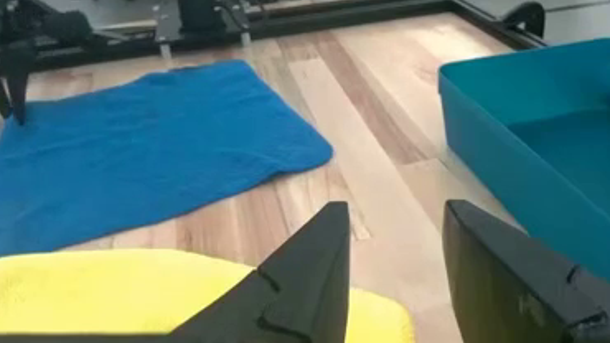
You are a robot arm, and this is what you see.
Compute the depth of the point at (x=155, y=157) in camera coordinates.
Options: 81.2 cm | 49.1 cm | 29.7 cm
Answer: 49.1 cm
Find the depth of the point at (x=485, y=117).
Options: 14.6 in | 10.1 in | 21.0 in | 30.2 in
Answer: 14.6 in
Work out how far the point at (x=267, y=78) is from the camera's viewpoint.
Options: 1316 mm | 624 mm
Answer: 624 mm
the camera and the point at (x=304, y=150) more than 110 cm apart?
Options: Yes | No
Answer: No
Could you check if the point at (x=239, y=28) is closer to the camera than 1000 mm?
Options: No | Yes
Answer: Yes
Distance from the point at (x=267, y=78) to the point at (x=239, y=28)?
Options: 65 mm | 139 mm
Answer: 139 mm
